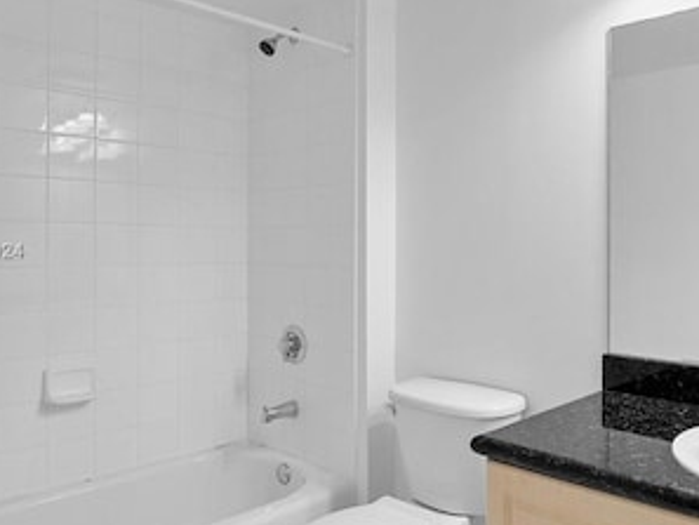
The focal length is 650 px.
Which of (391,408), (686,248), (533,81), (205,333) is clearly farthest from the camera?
(205,333)

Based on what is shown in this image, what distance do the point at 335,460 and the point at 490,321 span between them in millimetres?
854

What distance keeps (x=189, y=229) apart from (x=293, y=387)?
2.52ft

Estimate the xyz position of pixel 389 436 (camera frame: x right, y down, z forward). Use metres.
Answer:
(0.17, 0.66, 2.50)

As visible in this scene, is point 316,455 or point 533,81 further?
point 316,455

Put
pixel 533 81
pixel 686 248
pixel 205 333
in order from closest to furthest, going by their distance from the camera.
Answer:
1. pixel 686 248
2. pixel 533 81
3. pixel 205 333

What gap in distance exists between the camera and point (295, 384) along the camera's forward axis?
272 cm

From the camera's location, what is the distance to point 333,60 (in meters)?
2.54

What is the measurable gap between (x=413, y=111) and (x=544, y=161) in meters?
0.62

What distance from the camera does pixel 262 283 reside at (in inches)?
114

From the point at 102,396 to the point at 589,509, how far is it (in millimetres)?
1963

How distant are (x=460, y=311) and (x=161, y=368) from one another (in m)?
1.25

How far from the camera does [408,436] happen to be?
86.2 inches

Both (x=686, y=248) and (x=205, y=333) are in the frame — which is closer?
(x=686, y=248)

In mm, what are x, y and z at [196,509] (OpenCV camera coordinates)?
(-576, 983, 2782)

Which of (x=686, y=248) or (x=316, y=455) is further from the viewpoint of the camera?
(x=316, y=455)

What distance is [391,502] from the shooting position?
208 cm

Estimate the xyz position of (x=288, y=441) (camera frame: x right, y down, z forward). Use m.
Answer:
(-0.22, 0.73, 2.76)

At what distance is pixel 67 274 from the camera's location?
8.42 feet

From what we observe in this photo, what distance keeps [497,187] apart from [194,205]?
1.33 metres

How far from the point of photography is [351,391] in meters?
2.45

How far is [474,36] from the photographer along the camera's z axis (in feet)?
7.04

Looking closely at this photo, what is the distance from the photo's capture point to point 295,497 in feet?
7.65
